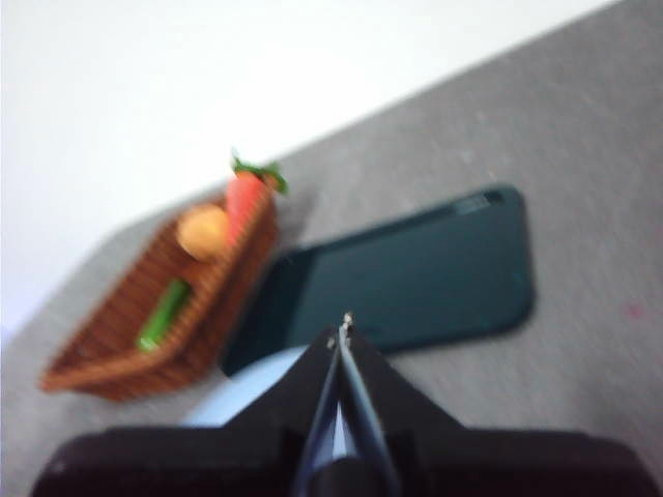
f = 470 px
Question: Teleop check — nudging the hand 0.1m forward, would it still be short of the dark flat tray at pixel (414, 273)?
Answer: yes

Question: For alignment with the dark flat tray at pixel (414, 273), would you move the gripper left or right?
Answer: right

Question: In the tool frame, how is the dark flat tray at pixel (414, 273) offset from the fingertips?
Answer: 0.061m to the right; 0.084m down; 0.229m forward

